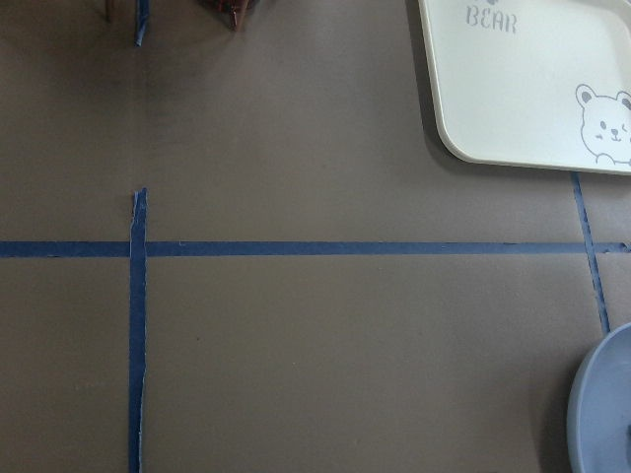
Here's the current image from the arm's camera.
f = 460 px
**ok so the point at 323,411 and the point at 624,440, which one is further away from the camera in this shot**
the point at 624,440

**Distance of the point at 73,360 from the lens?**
265 mm

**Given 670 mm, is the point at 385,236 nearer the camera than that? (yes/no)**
yes

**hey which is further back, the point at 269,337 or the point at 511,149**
the point at 511,149

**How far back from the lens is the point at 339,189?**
351 mm

